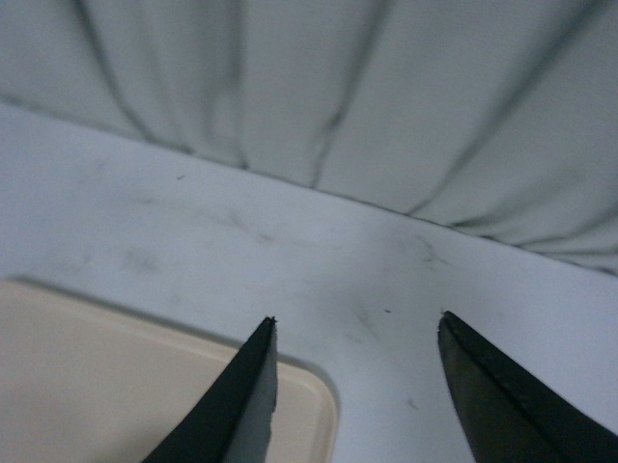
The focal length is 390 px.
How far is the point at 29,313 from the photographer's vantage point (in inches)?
11.26

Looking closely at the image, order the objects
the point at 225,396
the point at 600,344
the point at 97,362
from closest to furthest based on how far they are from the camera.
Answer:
the point at 225,396 < the point at 97,362 < the point at 600,344

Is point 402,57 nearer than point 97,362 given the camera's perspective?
Yes

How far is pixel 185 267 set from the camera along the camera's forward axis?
1.039ft

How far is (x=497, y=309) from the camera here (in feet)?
1.093

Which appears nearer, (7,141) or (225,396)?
(225,396)

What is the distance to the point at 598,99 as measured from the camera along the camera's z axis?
0.654ft

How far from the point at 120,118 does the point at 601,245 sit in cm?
44.6

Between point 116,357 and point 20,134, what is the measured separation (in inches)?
9.33

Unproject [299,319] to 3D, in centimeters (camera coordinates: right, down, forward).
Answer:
(-0.8, 6.7, 30.9)

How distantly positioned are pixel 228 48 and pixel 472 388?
239mm

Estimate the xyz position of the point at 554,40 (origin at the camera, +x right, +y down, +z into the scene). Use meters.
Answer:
(0.121, -0.096, 0.187)

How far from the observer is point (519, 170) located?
0.270m

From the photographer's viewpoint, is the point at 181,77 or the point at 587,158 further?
the point at 181,77

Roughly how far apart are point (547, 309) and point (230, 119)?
320mm

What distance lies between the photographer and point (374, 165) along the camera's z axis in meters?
0.321

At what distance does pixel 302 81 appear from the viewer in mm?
252

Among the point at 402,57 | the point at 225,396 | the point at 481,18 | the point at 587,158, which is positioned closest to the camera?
the point at 225,396

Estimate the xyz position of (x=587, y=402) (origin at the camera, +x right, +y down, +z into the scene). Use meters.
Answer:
(0.224, 0.135, 0.307)

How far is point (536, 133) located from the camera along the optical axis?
0.764ft

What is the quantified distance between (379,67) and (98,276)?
0.851 ft

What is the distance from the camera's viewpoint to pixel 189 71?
276 millimetres

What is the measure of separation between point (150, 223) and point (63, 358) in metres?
0.121
